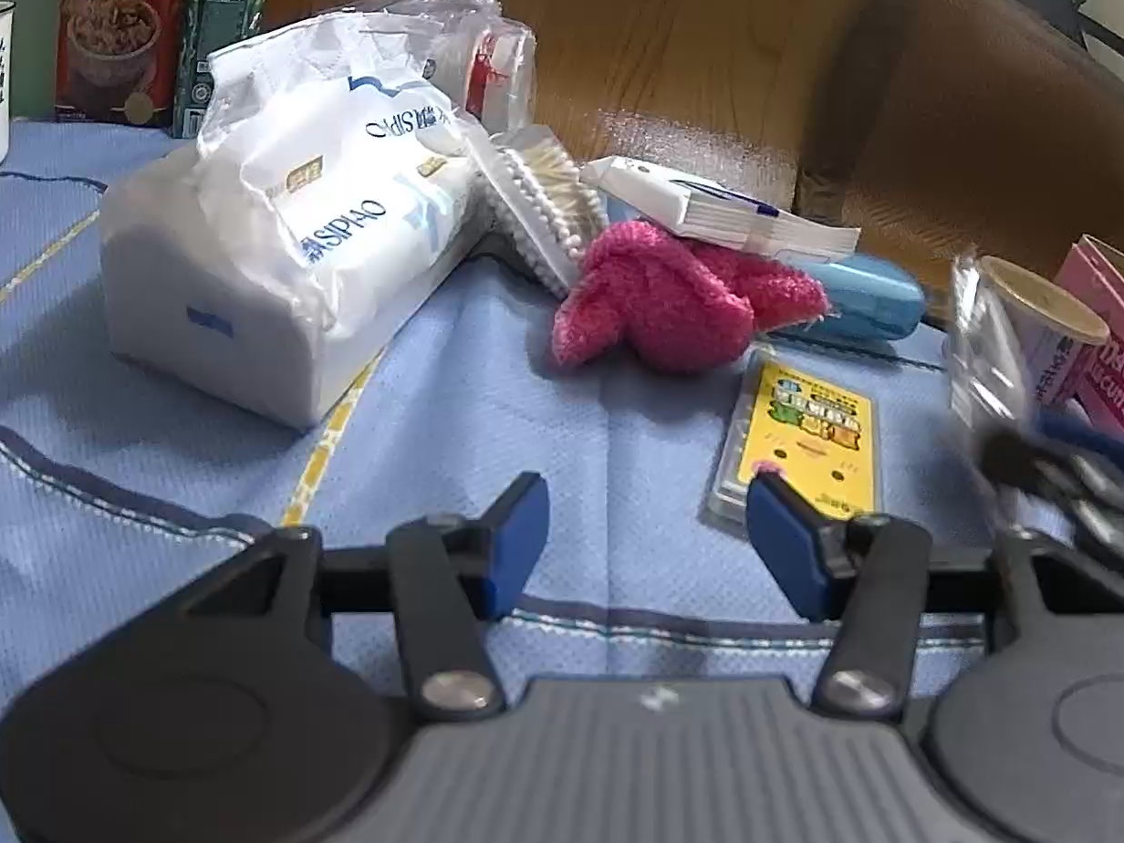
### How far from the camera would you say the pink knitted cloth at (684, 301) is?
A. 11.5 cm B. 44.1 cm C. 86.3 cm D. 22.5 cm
D

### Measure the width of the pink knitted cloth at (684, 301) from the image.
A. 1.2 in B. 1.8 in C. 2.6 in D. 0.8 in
B

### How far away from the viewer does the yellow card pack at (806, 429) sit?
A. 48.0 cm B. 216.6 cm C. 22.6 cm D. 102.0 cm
C

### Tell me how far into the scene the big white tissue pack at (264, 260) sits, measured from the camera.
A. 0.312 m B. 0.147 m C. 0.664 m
B

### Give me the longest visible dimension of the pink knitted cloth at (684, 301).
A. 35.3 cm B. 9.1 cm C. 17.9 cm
B

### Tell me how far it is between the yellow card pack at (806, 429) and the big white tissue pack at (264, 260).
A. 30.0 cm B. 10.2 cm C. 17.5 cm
C

